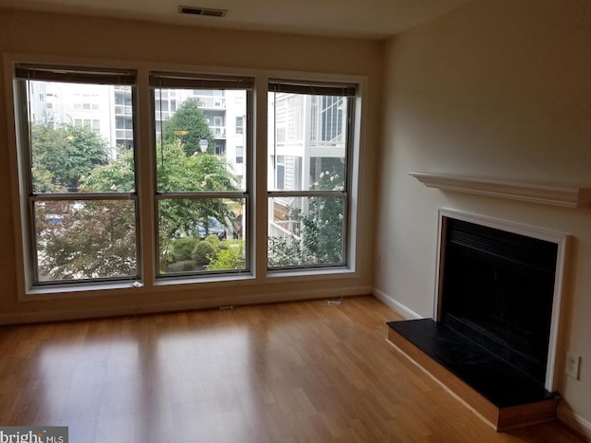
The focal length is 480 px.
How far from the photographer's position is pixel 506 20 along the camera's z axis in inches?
115

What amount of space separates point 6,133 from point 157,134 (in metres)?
1.10

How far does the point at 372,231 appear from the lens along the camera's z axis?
4.67m

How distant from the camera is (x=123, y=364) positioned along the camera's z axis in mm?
3183

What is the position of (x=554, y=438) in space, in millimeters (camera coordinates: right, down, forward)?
(1323, 1109, 2463)

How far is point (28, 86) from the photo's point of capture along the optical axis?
3726mm

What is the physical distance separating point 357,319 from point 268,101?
2.03m

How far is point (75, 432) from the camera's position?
242cm

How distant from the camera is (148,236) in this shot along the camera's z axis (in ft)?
13.3

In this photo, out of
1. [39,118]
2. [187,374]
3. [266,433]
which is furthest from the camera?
[39,118]

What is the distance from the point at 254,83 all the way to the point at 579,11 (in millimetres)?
2463

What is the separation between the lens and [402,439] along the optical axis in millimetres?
2418

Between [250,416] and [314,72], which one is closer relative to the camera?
[250,416]

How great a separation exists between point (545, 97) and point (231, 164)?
254cm

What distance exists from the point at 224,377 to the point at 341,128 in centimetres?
256

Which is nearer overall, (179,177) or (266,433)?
(266,433)

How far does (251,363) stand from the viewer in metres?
3.22

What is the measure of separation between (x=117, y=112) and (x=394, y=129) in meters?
2.34

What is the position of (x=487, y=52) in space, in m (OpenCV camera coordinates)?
(1.23, -1.09, 3.11)

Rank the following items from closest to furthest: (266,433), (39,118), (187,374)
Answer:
(266,433), (187,374), (39,118)

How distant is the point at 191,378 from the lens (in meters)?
3.00

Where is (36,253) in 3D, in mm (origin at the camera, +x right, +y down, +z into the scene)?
(-2100, 261, 3935)

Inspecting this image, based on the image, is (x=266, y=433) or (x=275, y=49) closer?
(x=266, y=433)
